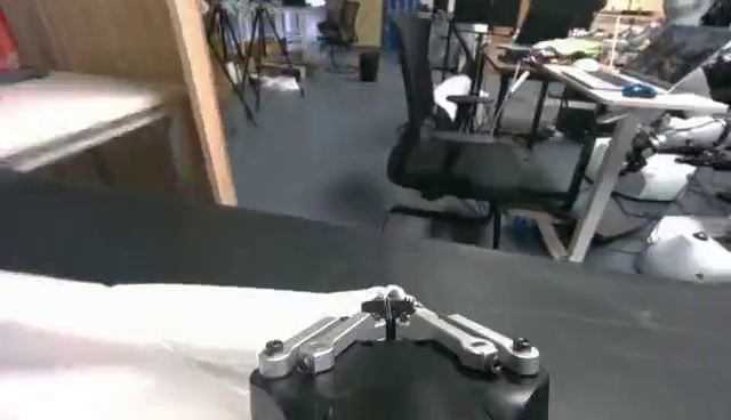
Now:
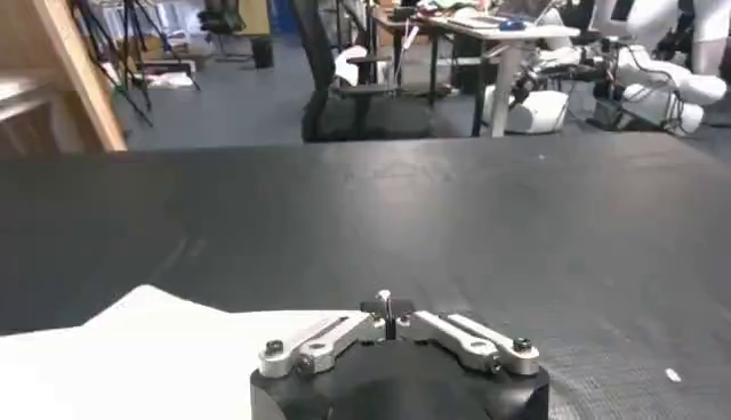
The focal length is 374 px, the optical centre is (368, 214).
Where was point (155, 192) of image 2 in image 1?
[221, 271]
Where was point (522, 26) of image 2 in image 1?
[652, 94]
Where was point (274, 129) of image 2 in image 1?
[364, 147]
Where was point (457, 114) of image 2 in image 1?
[557, 163]
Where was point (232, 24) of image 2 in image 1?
[345, 38]
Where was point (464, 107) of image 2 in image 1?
[566, 155]
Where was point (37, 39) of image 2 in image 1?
[175, 55]
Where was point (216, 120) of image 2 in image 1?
[313, 128]
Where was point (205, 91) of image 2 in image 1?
[309, 99]
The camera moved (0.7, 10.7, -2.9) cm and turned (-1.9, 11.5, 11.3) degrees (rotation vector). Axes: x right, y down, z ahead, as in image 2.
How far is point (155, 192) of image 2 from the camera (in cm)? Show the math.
Match in image 1: (221, 271)
Lens distortion: small
Without the rotation = (221, 271) rotated by (1.9, -11.5, -11.3) degrees = (142, 302)
Disparity in y = 302 - 192 = 110 px
Pixels from centre = 302 - 214 = 88 px
Depth = (focal length * move down - pixels from centre * move ahead) / disparity = (374 * 10.7 - 88 * (-2.9)) / 110 = (4001.8 - (-255.2)) / 110 = 4257 / 110 = 38.7 cm
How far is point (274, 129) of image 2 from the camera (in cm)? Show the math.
Match in image 1: (364, 147)
Lens distortion: small
Without the rotation = (364, 147) rotated by (1.9, -11.5, -11.3) degrees = (273, 142)
Disparity in y = 142 - 129 = 13 px
Pixels from centre = 142 - 214 = -72 px
Depth = (focal length * move down - pixels from centre * move ahead) / disparity = (374 * 10.7 - (-72) * (-2.9)) / 13 = (4001.8 - 208.8) / 13 = 3793 / 13 = 291.8 cm
